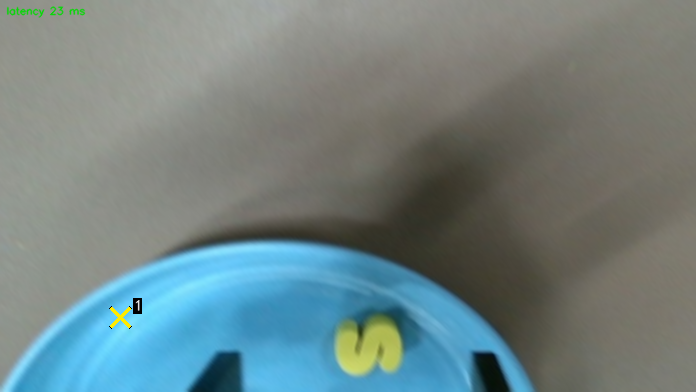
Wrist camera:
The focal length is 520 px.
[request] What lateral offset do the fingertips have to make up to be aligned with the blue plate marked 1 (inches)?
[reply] left 3.2
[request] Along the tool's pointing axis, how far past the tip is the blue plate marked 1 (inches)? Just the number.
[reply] 0.4
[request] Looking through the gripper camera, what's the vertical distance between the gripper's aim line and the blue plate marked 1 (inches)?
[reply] up 0.6
